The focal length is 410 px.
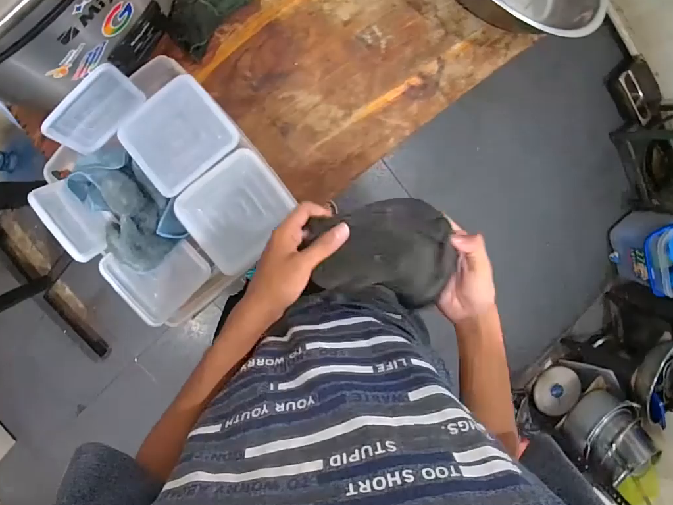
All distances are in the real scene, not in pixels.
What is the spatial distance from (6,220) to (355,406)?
5.337 feet

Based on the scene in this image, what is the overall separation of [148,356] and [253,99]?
112.9cm

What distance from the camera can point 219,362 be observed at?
15.10 inches

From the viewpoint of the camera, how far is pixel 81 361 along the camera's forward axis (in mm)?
1321

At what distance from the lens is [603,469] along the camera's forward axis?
106.7cm

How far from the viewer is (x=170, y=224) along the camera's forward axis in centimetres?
60.3

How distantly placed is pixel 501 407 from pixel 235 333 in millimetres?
317

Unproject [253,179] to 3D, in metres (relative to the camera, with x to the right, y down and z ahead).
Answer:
(-0.117, -0.106, 0.563)

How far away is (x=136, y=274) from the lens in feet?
1.835

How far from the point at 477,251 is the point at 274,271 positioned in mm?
215

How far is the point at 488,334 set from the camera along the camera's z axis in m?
0.434

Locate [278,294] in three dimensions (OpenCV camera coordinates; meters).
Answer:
(-0.057, 0.042, 0.399)

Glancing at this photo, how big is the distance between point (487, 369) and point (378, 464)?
24.8 centimetres

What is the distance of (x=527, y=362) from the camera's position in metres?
1.680

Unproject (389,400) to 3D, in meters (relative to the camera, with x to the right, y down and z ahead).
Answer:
(0.043, 0.114, 0.301)

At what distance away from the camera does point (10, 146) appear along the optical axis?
80.6 cm

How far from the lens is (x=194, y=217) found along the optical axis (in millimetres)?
556

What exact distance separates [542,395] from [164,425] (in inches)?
67.29
